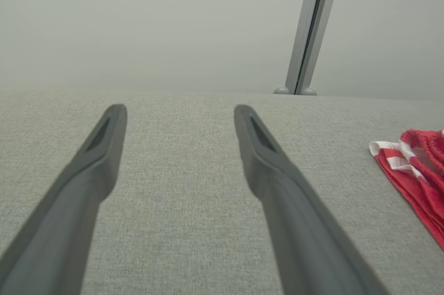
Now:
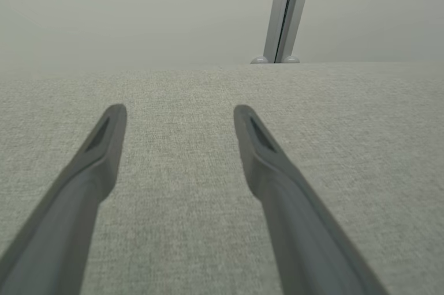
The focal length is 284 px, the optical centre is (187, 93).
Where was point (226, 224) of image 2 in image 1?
[242, 175]
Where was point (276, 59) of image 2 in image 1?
[296, 91]
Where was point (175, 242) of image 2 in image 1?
[217, 180]
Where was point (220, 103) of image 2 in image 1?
hidden
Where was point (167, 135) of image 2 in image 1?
[211, 133]
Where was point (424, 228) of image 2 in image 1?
[348, 188]
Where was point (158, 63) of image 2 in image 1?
[197, 87]
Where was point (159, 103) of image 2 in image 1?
[206, 115]
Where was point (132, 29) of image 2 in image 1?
[179, 59]
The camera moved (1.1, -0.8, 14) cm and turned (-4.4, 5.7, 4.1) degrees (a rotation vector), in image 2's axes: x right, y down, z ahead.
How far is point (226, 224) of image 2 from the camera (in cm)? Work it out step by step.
Match in image 1: (242, 175)
Lens distortion: small
Corrected for the turn = (242, 175) rotated by (4.4, -5.7, -4.1) degrees = (217, 148)
Disparity in y = 148 - 224 = -76 px
Pixels from centre = 148 - 93 = 55 px
Depth = (focal length · move down - pixels from centre · move ahead) / disparity = (284 · (-0.8) - 55 · 14) / (-76) = (-227.2 - 770) / (-76) = -997.2 / (-76) = 13.1 cm
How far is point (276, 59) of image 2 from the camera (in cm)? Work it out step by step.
Match in image 1: (296, 91)
Lens distortion: small
Corrected for the turn = (296, 91) rotated by (4.4, -5.7, -4.1) degrees = (264, 63)
Disparity in x = 264 - 276 = -12 px
Pixels from centre = 264 - 187 = 77 px
Depth = (focal length · move right - pixels from centre · move ahead) / disparity = (284 · 1.1 - 77 · 14) / (-12) = (312.4 - 1078) / (-12) = -765.6 / (-12) = 63.8 cm
